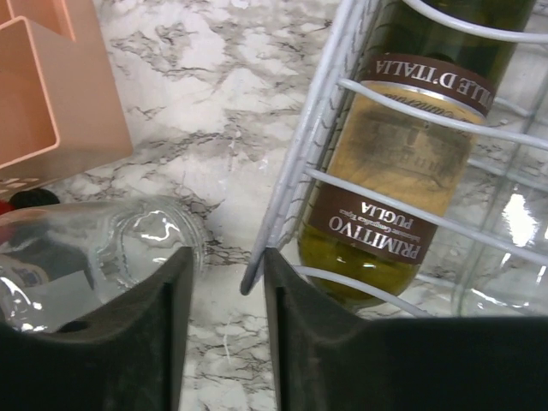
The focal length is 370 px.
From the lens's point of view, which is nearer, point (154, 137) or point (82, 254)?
point (82, 254)

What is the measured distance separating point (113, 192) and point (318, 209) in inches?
7.50

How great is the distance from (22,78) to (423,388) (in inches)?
13.34

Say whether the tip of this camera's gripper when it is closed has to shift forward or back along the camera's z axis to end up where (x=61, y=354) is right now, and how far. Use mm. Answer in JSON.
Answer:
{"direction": "back", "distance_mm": 105}

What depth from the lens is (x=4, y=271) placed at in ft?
0.461

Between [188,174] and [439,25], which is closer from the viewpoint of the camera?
[439,25]

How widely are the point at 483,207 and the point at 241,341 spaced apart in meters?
0.205

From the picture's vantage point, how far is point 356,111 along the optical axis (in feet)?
0.671

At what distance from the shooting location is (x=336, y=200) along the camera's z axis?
204 mm

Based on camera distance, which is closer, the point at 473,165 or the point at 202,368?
the point at 473,165

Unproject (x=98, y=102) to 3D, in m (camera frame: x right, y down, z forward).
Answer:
(-0.131, -0.077, 0.267)

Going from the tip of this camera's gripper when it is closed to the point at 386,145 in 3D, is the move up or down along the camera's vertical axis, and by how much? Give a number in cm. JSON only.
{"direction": "up", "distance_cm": 5.0}

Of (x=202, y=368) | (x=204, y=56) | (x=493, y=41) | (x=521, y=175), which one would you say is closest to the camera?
(x=493, y=41)

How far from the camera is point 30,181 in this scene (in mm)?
284

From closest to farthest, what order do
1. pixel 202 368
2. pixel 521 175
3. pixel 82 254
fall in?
1. pixel 82 254
2. pixel 521 175
3. pixel 202 368

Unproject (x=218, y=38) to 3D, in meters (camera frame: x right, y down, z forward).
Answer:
(-0.043, -0.130, 0.285)

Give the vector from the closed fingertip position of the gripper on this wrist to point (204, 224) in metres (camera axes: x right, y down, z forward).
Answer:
(-0.039, -0.004, 0.149)

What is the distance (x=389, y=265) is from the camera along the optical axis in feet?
0.667

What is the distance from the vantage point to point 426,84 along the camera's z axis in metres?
0.186

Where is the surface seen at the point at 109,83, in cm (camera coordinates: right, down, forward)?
(-13.3, -9.9, 28.9)

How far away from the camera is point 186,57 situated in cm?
29.0

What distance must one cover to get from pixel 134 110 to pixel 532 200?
300mm

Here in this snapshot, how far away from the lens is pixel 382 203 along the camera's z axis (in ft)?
0.637

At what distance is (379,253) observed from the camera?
19.9 centimetres

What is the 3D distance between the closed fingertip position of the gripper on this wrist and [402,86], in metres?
0.120

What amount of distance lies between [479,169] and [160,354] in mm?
250

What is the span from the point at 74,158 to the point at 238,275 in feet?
0.497
